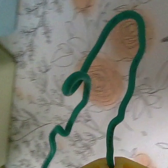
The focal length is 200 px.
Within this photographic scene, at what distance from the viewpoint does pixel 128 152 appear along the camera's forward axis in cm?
14.5

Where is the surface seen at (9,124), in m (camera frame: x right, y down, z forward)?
(-0.088, 0.048, 0.248)

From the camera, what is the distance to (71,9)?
132 mm

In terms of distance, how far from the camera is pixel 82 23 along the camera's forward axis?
0.130 m

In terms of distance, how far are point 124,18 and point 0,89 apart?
0.450ft

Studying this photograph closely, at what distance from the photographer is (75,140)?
18.1 cm

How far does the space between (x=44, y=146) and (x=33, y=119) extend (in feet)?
0.108

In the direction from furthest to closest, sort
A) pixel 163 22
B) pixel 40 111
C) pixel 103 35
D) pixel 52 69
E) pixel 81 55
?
pixel 40 111 > pixel 52 69 > pixel 81 55 > pixel 103 35 > pixel 163 22

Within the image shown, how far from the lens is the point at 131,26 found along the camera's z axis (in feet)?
0.358

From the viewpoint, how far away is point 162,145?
0.404ft

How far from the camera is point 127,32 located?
0.112m

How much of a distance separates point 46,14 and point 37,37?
2.2cm

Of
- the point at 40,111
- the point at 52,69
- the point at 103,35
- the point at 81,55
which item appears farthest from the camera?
the point at 40,111

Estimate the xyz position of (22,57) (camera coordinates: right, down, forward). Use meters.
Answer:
(-0.054, -0.024, 0.186)

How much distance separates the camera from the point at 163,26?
3.87 inches

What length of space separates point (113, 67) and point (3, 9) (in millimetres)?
91

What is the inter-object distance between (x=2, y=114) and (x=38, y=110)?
4.6 centimetres

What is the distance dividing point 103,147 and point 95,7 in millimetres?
105

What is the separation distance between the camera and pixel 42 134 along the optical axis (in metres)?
0.215

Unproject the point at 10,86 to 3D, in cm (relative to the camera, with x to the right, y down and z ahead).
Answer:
(-7.1, 0.2, 20.5)

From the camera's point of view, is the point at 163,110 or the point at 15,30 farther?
the point at 15,30

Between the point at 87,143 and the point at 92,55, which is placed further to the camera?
the point at 87,143

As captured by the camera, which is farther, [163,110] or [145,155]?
[145,155]
